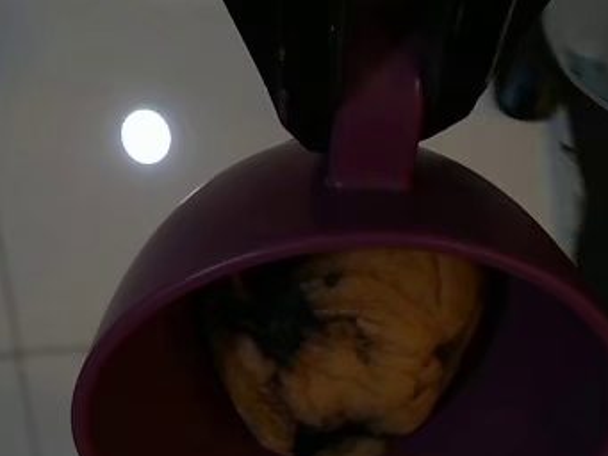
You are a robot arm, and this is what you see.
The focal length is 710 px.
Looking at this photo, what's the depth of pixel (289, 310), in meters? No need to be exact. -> 0.13 m.
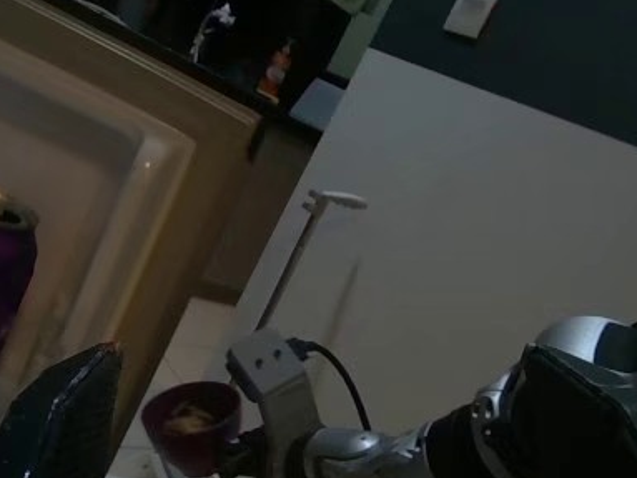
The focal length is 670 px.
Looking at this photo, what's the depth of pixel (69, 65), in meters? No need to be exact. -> 0.38 m.
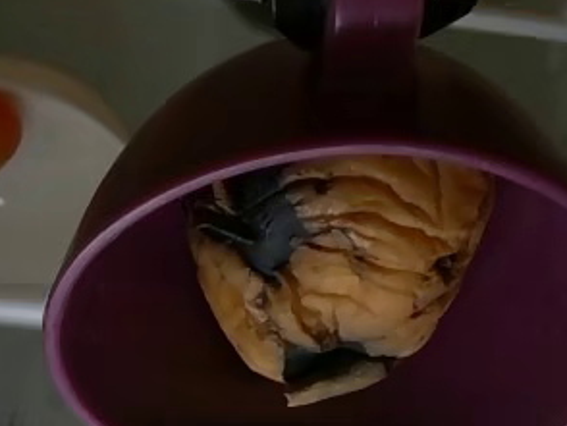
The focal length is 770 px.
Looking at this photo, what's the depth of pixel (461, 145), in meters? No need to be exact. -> 0.09 m.
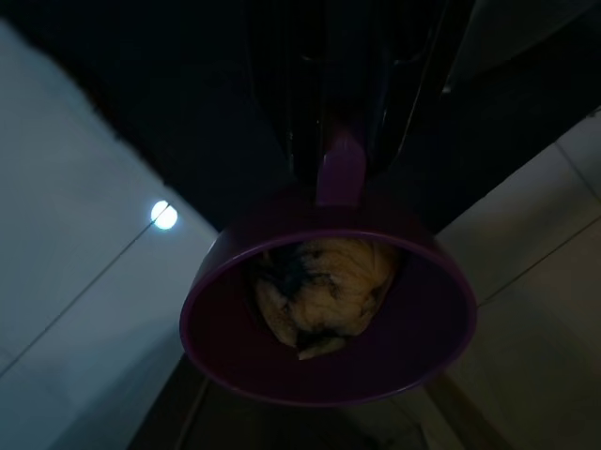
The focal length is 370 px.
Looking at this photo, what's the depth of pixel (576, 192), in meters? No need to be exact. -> 0.66 m.
